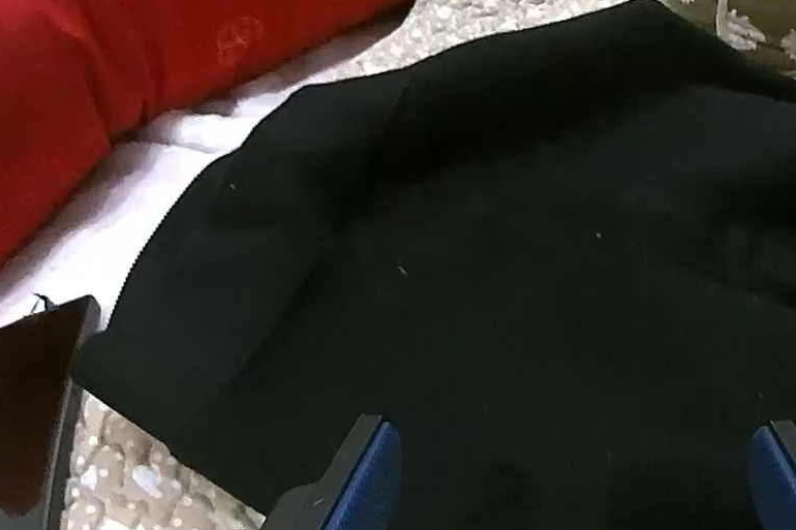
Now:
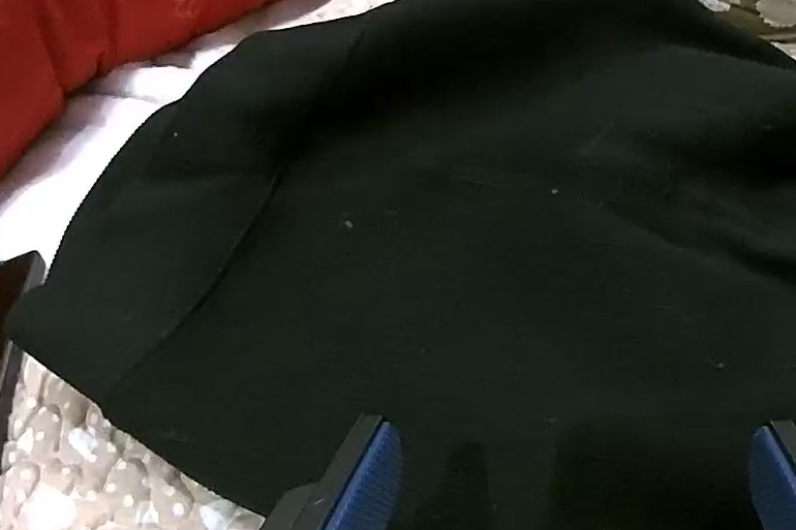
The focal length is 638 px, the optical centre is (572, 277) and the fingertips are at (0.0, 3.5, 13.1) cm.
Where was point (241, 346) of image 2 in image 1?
[306, 387]
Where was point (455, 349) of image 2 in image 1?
[509, 388]
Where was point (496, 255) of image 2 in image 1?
[546, 298]
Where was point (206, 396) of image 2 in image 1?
[273, 435]
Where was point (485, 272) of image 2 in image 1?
[536, 314]
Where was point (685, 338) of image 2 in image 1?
[727, 373]
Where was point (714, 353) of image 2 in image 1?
[755, 387]
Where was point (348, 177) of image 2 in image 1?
[403, 223]
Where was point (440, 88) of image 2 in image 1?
[485, 138]
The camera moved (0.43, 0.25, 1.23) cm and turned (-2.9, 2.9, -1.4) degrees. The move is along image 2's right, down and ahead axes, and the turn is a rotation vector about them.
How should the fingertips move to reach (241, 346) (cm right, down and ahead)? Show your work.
Match in image 1: (306, 387)
Lens distortion: too large to triangulate
Depth: about 17.1 cm
Right of the camera: about -9.8 cm
Down from the camera: about 2.1 cm
Offset = (right, down, depth) - fingertips = (-9.8, 2.1, 17.1) - (0.0, 3.5, 13.1) = (-9.8, -1.4, 4.0) cm
Between the fingers? no
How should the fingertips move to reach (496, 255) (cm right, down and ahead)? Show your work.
Match in image 1: (546, 298)
Lens distortion: small
Corrected for the turn = (546, 298) rotated by (2.9, -2.9, 1.4) degrees = (513, 265)
Disparity in x = 513 - 496 = 17 px
Pixels from centre = 513 - 572 = -59 px
Depth = (focal length * move right - pixels from centre * move ahead) / disparity = (638 * 0.43 - (-59) * 1.23) / 17 = (274.34 - (-72.57)) / 17 = 346.91 / 17 = 20.4 cm
Right of the camera = (x - centre x) * depth / focal length = (496 - 572) * 20.4 / 638 = -2.4 cm
Down from the camera = (y - centre y) * depth / focal length = (255 - 277) * 20.4 / 638 = -0.7 cm
Offset = (right, down, depth) - fingertips = (-2.4, -0.7, 20.4) - (0.0, 3.5, 13.1) = (-2.4, -4.2, 7.3) cm
Between the fingers? no
